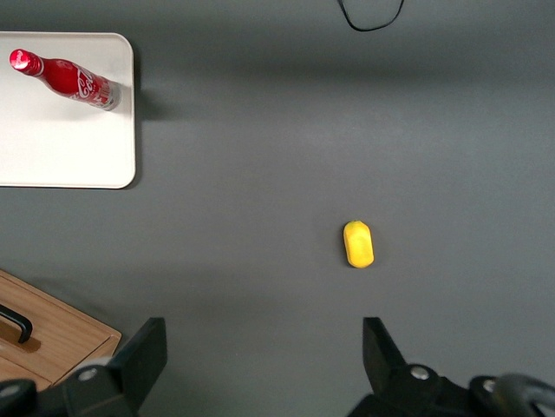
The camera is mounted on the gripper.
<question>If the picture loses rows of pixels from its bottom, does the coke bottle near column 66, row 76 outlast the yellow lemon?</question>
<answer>yes</answer>
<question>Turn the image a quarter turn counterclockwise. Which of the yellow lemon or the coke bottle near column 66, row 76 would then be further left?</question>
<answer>the coke bottle</answer>
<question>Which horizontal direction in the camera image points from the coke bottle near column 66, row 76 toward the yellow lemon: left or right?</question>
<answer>right</answer>
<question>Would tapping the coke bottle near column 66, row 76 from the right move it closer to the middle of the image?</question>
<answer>no</answer>
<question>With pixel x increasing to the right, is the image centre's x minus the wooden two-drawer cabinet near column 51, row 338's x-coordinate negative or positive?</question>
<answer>positive</answer>
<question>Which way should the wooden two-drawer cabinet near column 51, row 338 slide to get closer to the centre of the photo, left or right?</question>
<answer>right</answer>
